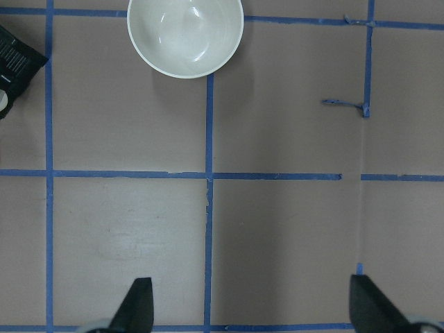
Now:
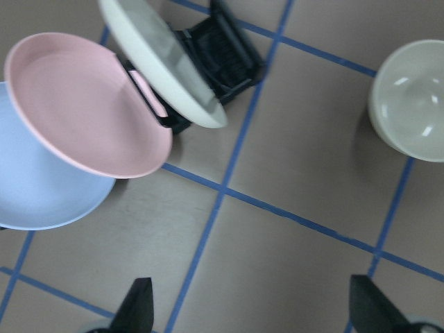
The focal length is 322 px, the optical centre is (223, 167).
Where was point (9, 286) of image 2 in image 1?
out of view
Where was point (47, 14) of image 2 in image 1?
out of view
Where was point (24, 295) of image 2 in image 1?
out of view
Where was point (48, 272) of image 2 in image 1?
out of view
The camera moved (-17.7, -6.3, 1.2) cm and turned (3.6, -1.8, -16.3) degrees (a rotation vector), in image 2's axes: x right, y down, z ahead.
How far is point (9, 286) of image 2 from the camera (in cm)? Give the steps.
Same point in image 1: out of view, so can't triangulate
Depth ≈ 47.4 cm
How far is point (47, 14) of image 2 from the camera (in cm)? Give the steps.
Same point in image 1: out of view, so can't triangulate
Depth ≈ 48.2 cm
